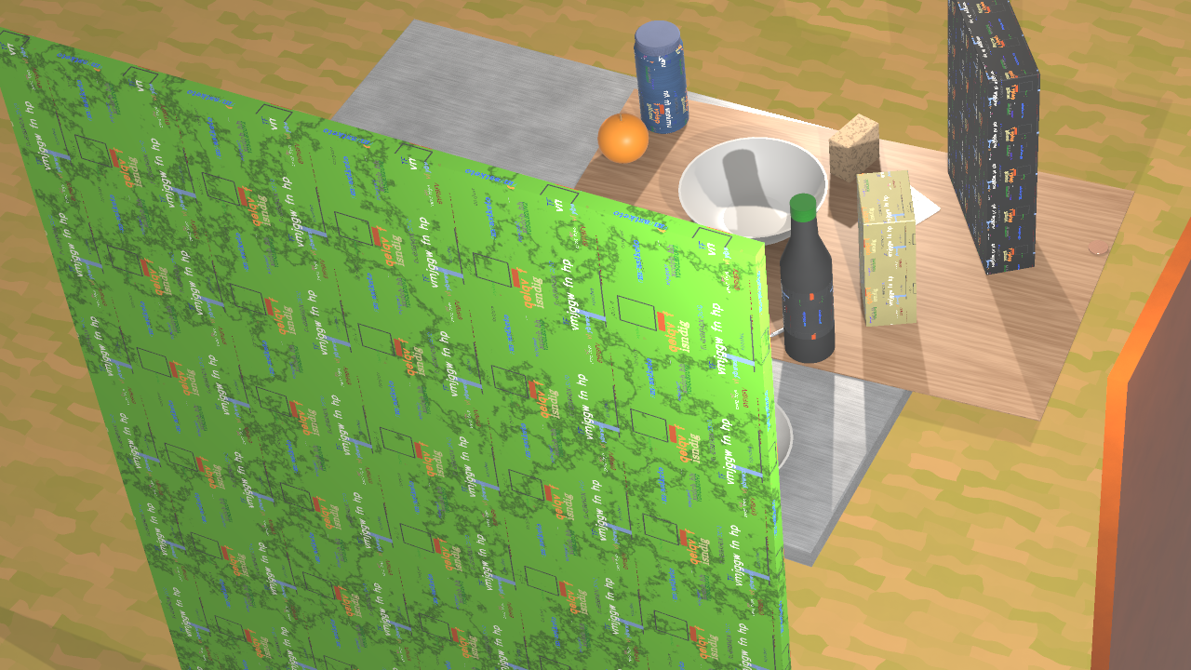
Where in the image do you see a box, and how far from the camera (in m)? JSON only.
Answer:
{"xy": [887, 247], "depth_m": 3.271}

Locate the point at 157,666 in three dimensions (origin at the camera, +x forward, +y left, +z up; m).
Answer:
(4.061, 0.629, -0.477)

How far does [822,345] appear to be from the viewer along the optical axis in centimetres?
331.2

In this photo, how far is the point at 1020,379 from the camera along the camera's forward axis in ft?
10.766

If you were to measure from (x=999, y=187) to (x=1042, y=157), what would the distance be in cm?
137.5

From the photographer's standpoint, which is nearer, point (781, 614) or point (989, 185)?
point (781, 614)

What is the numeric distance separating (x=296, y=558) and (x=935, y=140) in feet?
5.483

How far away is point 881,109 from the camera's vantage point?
15.652 feet

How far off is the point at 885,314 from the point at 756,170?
0.302 meters

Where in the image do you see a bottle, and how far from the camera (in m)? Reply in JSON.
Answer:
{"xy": [807, 287], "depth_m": 3.239}

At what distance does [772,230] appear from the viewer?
348.9 cm

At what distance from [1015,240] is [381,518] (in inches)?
32.40

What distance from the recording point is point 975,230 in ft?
11.230

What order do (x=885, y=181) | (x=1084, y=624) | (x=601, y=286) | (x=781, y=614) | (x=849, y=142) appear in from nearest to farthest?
(x=601, y=286) < (x=781, y=614) < (x=885, y=181) < (x=849, y=142) < (x=1084, y=624)

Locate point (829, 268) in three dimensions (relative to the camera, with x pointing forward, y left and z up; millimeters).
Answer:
(3240, -268, 76)

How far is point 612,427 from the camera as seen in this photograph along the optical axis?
2963 mm

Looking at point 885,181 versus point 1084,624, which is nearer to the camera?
point 885,181

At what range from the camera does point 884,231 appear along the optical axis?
10.669ft

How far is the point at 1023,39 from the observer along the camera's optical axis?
3.238 metres
